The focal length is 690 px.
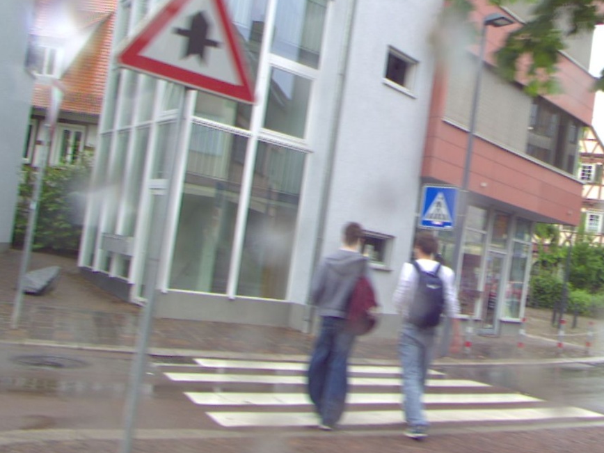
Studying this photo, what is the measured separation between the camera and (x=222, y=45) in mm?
4285

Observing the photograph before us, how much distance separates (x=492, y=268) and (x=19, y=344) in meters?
12.0

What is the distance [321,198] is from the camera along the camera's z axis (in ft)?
43.4

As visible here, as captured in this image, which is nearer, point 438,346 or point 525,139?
point 438,346

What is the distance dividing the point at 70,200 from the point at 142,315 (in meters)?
10.1

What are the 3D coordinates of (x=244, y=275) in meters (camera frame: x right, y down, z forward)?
(-1.24, 1.08, 15.91)

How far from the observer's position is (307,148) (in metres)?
13.9

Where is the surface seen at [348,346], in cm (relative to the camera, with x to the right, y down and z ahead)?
(42, 104, 617)

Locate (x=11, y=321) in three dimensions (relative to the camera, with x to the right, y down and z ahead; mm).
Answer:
(-3643, 1189, 9633)

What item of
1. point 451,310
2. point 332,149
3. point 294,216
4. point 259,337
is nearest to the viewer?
point 451,310

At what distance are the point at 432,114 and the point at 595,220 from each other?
35319mm

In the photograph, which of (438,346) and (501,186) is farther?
(501,186)

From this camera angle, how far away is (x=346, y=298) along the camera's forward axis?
6.11 m

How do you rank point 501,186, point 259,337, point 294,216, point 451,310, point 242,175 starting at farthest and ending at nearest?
1. point 501,186
2. point 242,175
3. point 294,216
4. point 259,337
5. point 451,310

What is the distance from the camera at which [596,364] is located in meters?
14.5

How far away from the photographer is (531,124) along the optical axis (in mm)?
17189

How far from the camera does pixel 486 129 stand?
15.8 meters

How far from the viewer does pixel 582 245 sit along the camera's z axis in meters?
37.1

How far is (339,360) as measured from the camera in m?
6.13

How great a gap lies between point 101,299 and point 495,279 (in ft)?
32.0

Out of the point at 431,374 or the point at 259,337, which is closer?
the point at 431,374

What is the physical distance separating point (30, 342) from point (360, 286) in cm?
484

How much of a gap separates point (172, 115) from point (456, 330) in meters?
8.45
